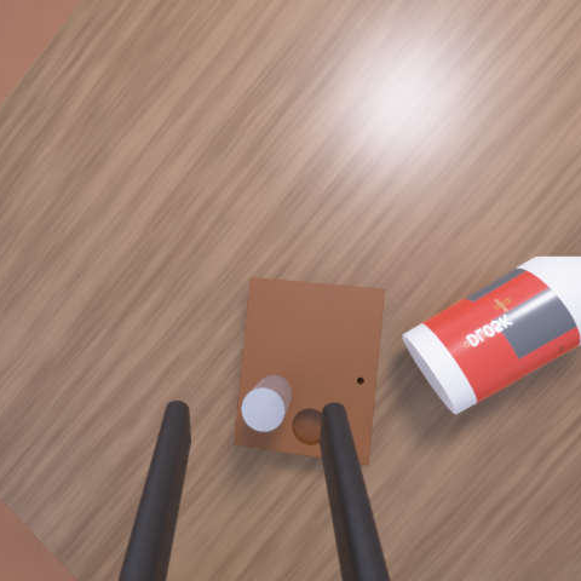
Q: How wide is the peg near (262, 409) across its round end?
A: 0.027 m
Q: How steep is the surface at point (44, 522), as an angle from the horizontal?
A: 0 deg
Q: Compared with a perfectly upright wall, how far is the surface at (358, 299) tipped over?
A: 90 deg
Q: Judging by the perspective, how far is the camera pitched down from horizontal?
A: 85 deg
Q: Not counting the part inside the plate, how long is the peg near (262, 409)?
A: 0.062 m
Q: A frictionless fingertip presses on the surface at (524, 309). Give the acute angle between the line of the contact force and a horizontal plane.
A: 70 deg
